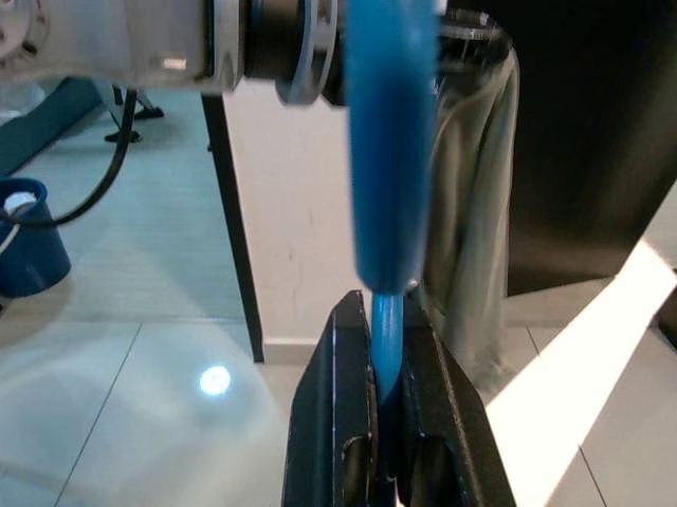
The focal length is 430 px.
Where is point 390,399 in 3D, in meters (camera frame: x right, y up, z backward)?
(0.009, -0.026, -0.073)

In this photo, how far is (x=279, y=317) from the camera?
0.908 metres

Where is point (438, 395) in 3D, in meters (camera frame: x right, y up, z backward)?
(0.016, -0.024, -0.069)

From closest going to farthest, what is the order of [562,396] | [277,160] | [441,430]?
[441,430] → [277,160] → [562,396]

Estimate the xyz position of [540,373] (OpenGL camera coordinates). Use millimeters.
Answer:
(487, -304, -1043)

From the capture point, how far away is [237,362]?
3.474ft

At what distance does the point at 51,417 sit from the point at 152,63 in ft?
3.460

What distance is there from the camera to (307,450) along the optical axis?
0.062 meters

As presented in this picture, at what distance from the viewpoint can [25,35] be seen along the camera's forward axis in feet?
0.470

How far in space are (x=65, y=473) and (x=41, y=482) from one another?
0.042 metres

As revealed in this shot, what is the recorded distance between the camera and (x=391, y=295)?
0.074m

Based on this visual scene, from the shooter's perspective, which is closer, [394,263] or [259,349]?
[394,263]

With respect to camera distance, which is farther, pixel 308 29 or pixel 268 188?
pixel 268 188

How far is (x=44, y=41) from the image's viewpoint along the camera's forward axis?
146 mm

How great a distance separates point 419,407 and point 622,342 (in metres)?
1.307

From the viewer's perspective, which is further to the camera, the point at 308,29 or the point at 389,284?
the point at 308,29

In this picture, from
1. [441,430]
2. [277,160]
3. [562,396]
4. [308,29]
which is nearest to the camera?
[441,430]

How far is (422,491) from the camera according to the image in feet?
0.228

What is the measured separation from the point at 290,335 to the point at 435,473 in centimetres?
88.6

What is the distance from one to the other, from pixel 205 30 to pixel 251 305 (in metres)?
0.766

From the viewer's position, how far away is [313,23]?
173 mm

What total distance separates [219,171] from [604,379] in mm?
1004

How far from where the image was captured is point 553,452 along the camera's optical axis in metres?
0.910
